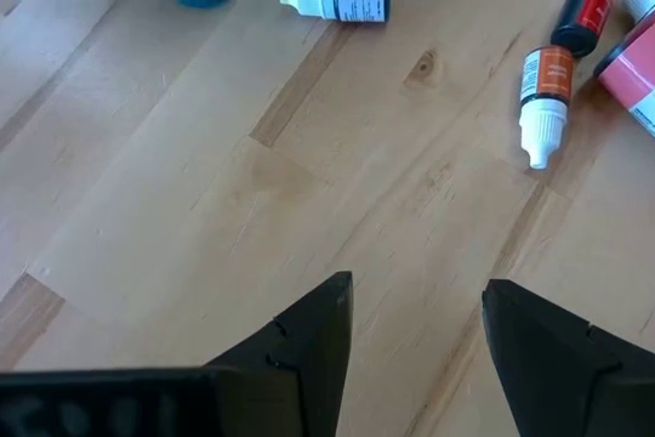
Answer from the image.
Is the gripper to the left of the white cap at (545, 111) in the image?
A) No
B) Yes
B

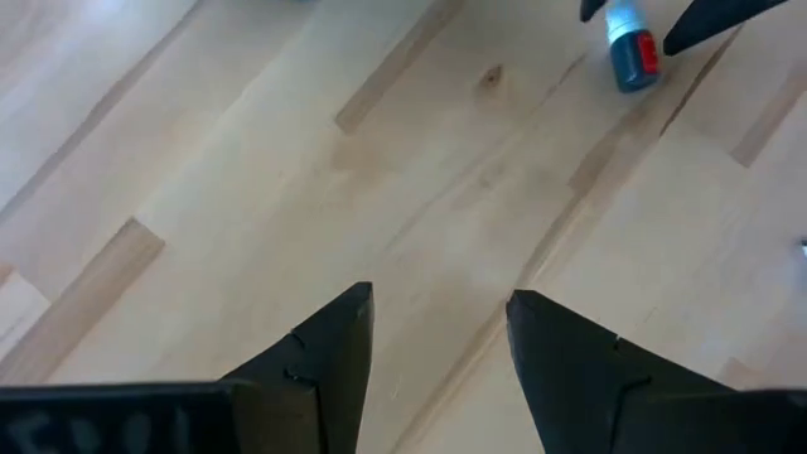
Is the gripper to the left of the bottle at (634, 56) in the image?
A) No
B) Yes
B

